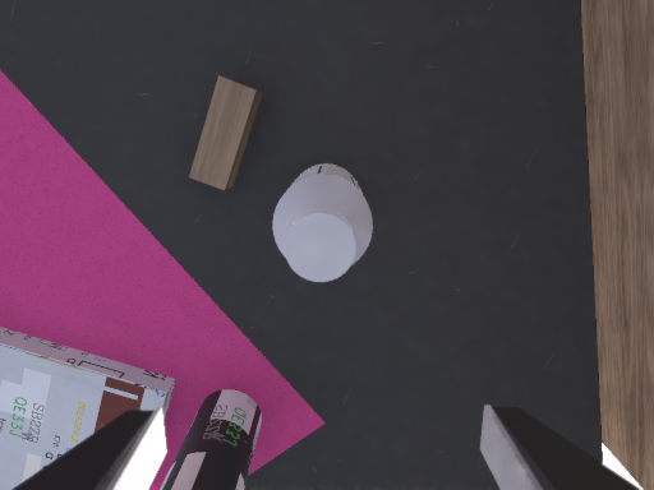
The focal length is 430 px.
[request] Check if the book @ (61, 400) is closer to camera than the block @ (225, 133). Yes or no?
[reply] No.
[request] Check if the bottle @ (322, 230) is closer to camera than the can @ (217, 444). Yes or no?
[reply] Yes.
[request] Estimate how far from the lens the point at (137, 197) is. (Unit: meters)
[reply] 0.320
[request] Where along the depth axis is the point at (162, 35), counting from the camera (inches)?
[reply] 11.5
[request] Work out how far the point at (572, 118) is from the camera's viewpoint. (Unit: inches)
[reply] 11.9
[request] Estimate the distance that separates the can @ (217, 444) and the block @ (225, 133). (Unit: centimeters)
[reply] 21.1
